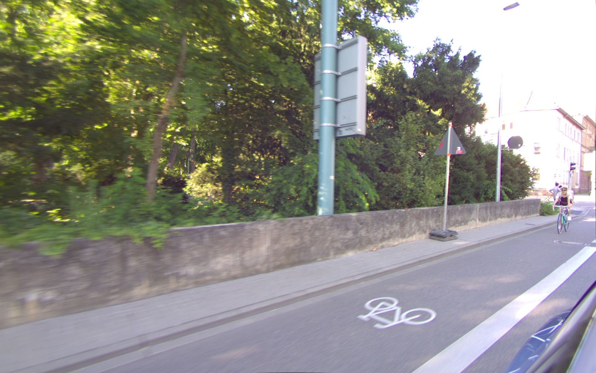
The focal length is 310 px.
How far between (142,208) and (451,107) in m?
12.0

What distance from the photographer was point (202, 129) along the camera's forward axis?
33.3 ft

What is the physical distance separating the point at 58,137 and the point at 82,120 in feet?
4.56

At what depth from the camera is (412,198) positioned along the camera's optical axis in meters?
9.49

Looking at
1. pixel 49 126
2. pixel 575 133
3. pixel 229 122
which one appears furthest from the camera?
pixel 575 133

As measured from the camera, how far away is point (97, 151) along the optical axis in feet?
23.6

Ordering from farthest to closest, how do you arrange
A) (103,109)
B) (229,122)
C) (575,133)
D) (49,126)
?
1. (575,133)
2. (229,122)
3. (103,109)
4. (49,126)

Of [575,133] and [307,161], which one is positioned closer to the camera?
[307,161]

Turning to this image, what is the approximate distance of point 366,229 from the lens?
21.1 ft

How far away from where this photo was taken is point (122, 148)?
719 centimetres

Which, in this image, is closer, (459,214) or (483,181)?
(459,214)

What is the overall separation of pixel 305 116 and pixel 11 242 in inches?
260

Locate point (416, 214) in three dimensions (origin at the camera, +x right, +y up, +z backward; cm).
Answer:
(308, -76, -773)

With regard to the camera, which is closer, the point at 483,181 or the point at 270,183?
the point at 270,183

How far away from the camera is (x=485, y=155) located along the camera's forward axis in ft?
51.6

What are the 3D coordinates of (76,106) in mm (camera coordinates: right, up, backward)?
(-4846, 1639, -6862)

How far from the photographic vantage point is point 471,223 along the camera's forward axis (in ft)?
32.5

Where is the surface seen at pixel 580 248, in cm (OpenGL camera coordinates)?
(695, -154, -748)

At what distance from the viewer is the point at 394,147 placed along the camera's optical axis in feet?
31.7

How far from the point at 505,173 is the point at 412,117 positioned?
353 inches

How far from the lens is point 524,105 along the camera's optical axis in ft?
146

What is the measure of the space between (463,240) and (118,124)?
31.4 ft

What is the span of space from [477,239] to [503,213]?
4.84 meters
